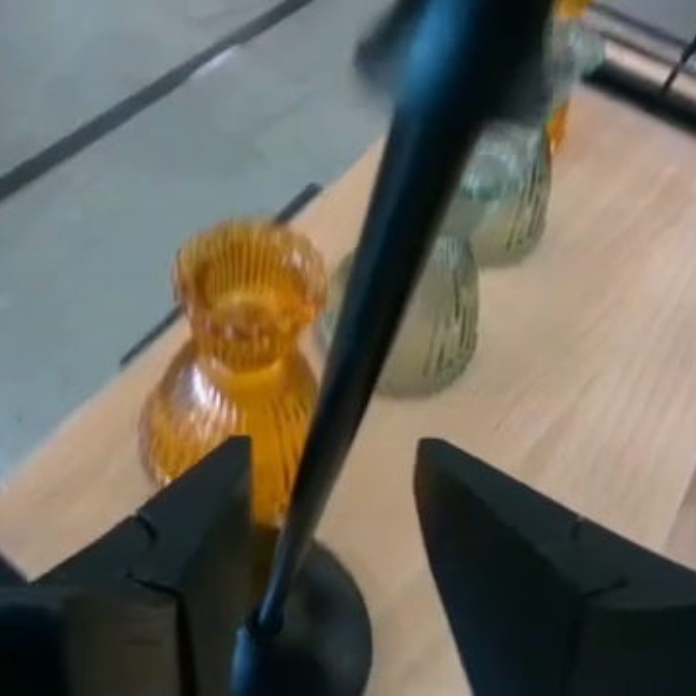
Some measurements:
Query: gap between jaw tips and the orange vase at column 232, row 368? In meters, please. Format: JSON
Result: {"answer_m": 0.078}
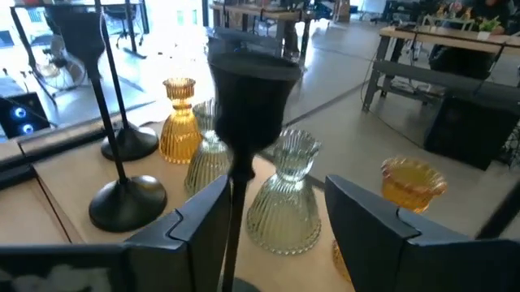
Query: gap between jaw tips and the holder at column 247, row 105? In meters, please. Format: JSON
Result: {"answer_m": 0.041}
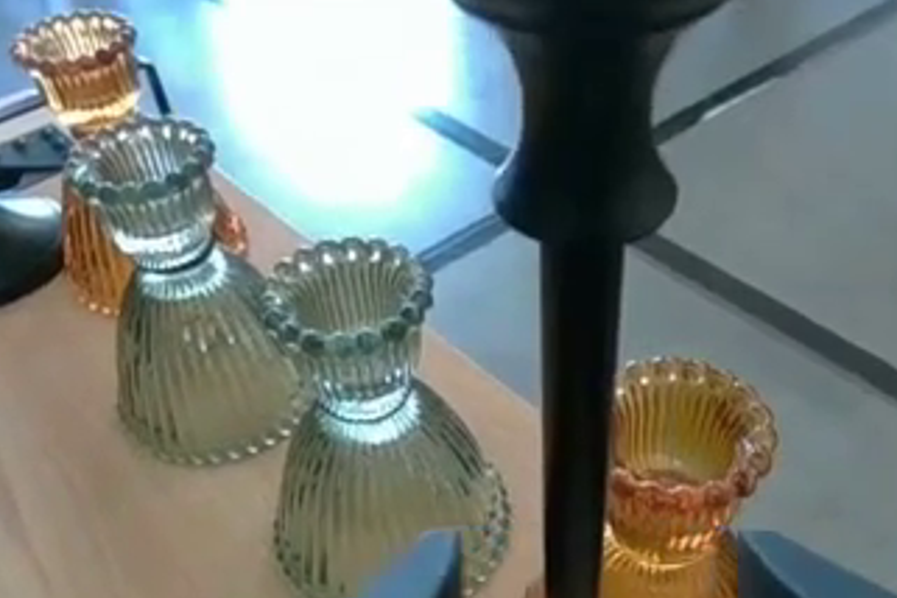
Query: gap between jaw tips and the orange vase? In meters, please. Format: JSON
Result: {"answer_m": 0.085}
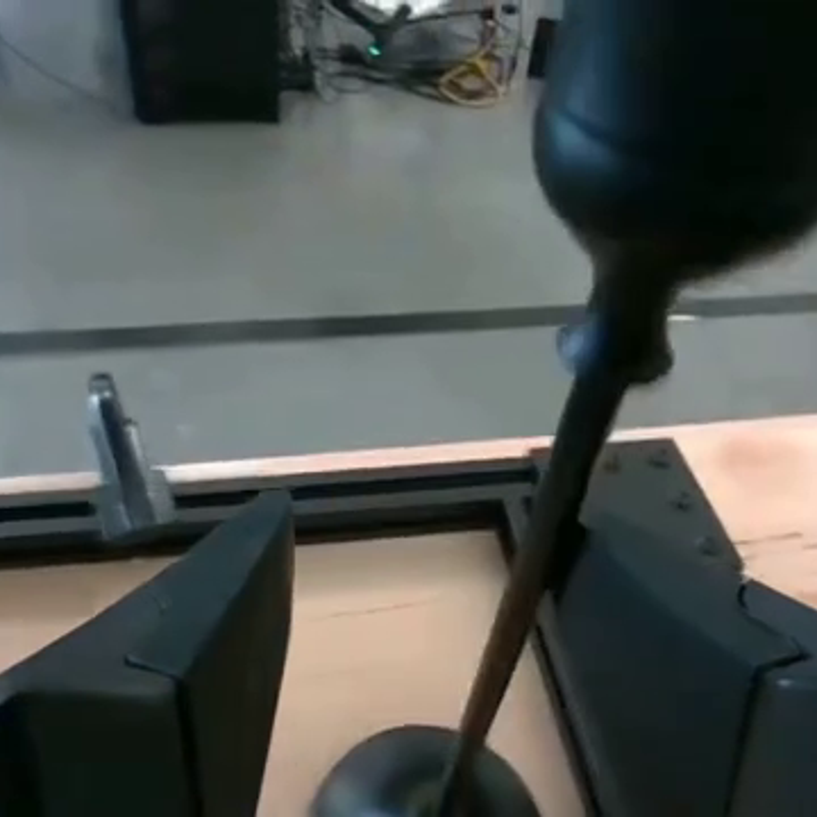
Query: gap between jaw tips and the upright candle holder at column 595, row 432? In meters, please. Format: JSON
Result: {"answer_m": 0.031}
